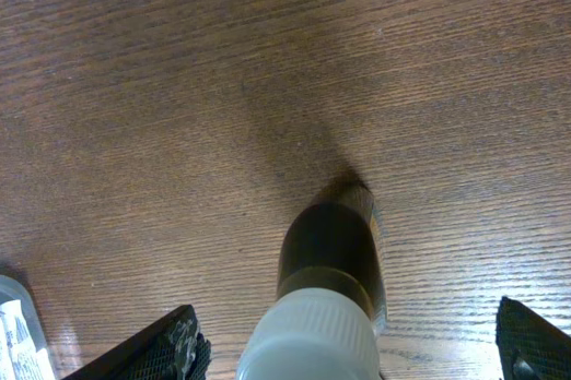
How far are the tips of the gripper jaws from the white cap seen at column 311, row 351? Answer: ~2.7cm
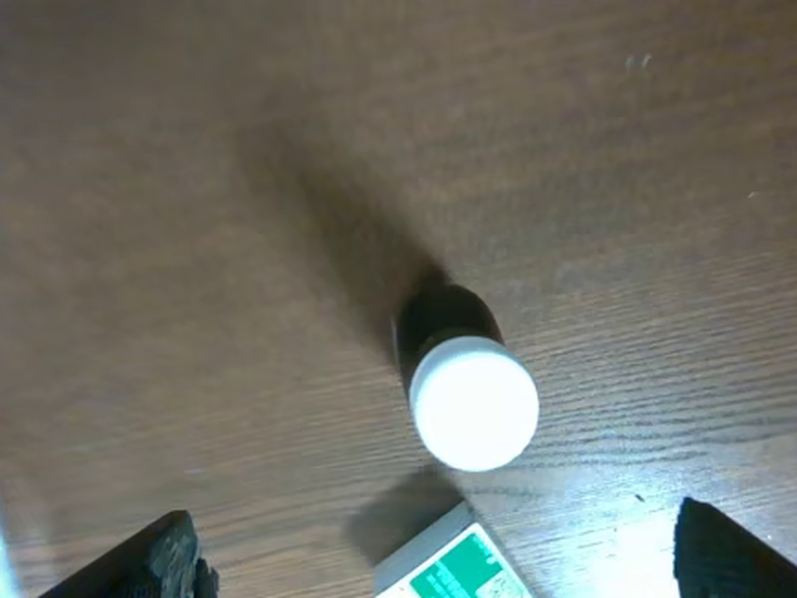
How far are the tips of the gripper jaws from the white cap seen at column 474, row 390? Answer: ~5.1cm
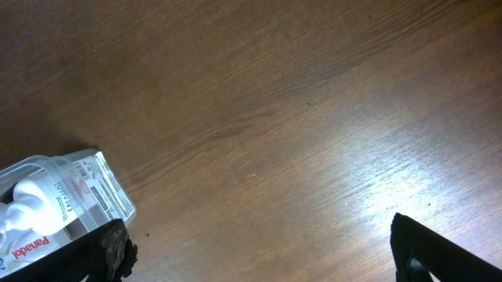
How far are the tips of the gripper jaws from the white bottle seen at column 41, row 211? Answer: ~25.2cm
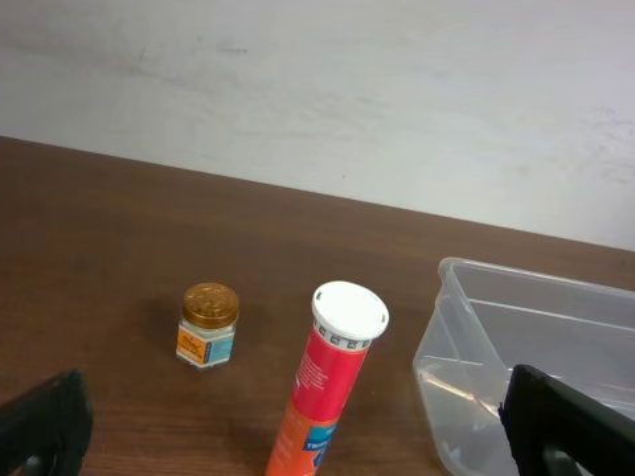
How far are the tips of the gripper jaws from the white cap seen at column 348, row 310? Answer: ~8.8cm
